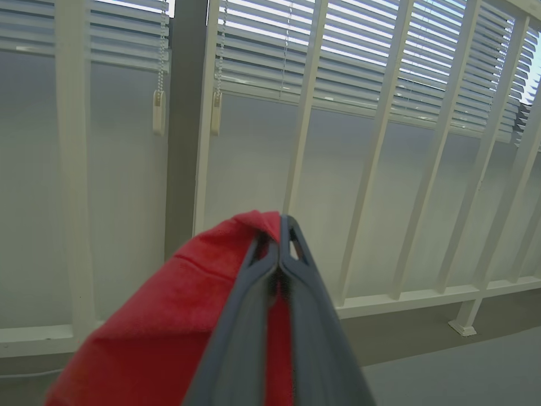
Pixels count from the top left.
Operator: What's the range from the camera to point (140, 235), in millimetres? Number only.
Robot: 730
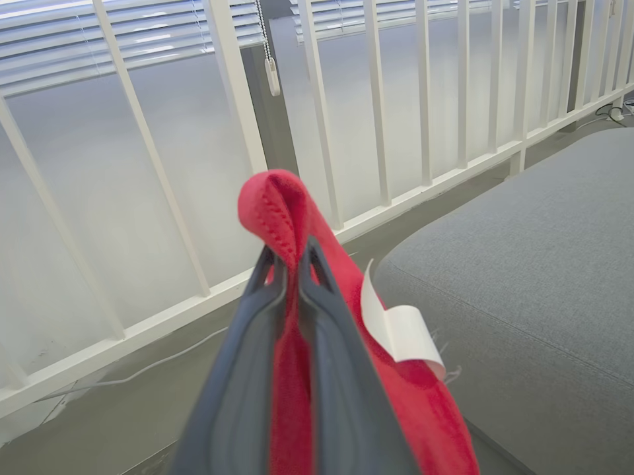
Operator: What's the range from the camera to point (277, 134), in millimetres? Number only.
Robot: 841
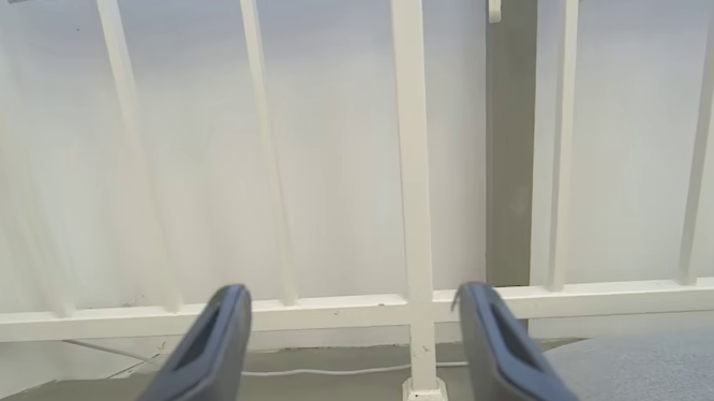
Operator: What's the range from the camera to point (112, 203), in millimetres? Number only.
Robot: 1029
